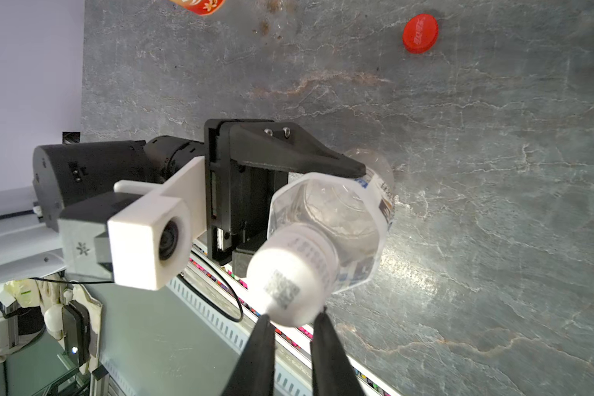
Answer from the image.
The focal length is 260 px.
**Check the distance from my fingertips to the red cap at <422, 27>.**
About 25.7 centimeters straight-line.

**Are my fingertips within 7 centimeters of the shorter bottle at <320, 252>? True or false?**
True

**In the image seen by the wrist camera, must the arm shift upward or downward to aim at the white cap at <292, 270>?**
Go up to aim at the white cap at <292, 270>.

**I'd like the distance from the camera to the white cap at <292, 270>.**
Depth: 9.0 centimeters.

